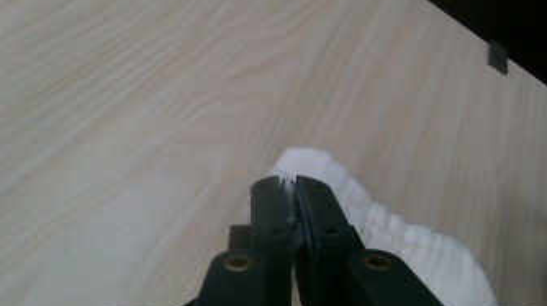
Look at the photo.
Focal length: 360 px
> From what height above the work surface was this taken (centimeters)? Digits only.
15.0
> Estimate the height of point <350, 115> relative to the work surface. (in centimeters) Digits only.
0.0
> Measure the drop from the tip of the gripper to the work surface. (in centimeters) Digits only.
5.6
